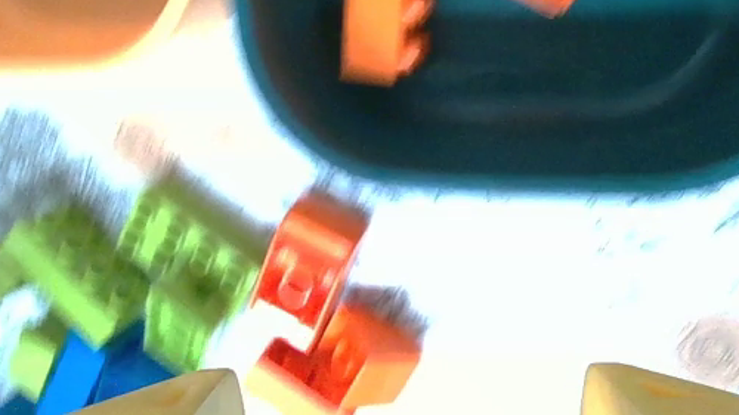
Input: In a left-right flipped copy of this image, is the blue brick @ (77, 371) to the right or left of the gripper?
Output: Right.
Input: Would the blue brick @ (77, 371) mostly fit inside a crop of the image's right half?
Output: No.
